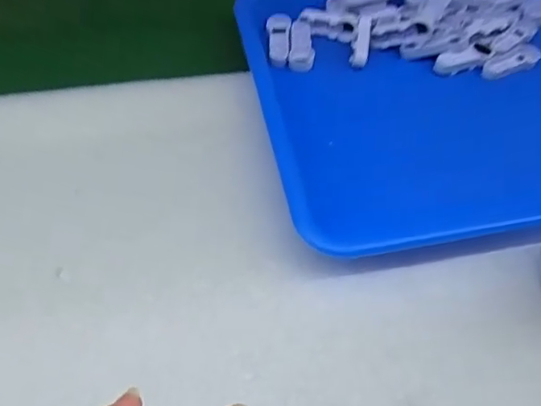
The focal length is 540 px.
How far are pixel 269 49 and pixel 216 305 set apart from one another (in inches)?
8.44

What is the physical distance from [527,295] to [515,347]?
0.036 m

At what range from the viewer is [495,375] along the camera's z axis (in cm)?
29.9

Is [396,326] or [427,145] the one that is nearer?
[396,326]

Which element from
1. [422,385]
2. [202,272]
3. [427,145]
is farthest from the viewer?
[427,145]

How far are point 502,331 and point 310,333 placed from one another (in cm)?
11.3

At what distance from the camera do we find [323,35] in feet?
1.472

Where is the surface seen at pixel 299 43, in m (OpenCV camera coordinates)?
(0.022, -0.126, 0.428)

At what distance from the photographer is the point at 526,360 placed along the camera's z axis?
30.6cm

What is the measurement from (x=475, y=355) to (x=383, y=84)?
22.5 centimetres

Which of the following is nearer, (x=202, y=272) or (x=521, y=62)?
(x=202, y=272)

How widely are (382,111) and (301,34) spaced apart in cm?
8.9

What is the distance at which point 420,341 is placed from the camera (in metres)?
0.309

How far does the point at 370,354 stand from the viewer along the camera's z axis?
299mm

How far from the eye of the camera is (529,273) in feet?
1.098

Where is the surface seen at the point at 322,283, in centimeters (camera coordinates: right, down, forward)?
(3.1, 4.8, 32.4)

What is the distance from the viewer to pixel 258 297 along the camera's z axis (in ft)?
1.033

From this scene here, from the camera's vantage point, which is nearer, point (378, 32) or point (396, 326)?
point (396, 326)

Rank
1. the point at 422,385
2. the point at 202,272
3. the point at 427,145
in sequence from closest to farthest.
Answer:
the point at 422,385 → the point at 202,272 → the point at 427,145

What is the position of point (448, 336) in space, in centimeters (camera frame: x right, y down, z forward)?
(10.2, 7.6, 31.2)

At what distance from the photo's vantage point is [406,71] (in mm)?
439

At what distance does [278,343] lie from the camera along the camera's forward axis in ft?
0.976
